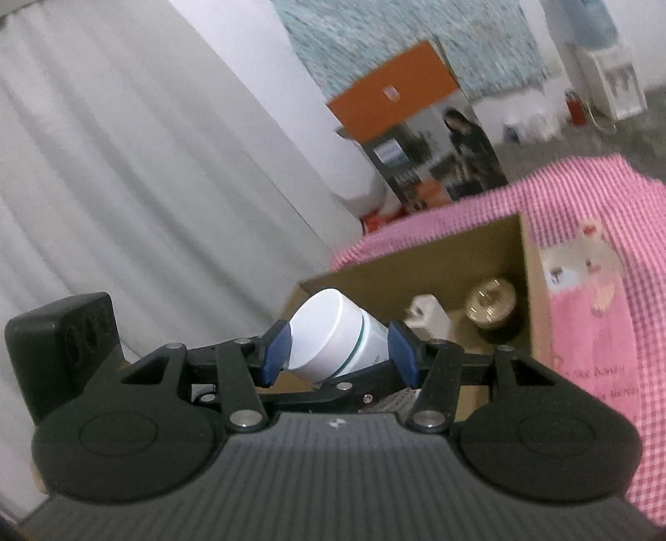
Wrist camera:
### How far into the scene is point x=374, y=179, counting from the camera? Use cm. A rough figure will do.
About 181 centimetres.

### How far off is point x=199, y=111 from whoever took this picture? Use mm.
About 1317 millimetres.

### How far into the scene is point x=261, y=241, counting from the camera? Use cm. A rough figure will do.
About 147 centimetres.

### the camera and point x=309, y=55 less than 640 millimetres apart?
No.

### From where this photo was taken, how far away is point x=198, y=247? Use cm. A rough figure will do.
About 128 centimetres.

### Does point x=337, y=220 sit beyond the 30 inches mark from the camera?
Yes.

